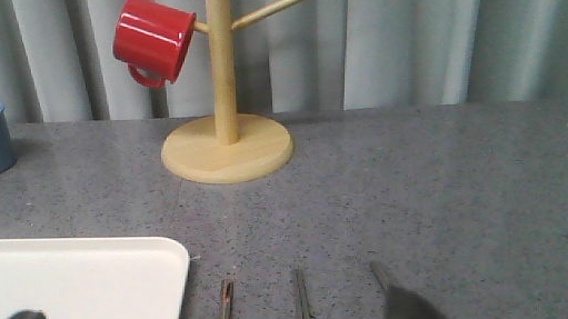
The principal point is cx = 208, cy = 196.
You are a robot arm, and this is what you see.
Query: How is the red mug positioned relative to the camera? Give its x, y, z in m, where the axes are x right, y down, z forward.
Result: (-0.053, -0.158, 0.526)
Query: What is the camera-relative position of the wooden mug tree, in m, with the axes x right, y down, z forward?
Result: (0.024, -0.054, 0.601)
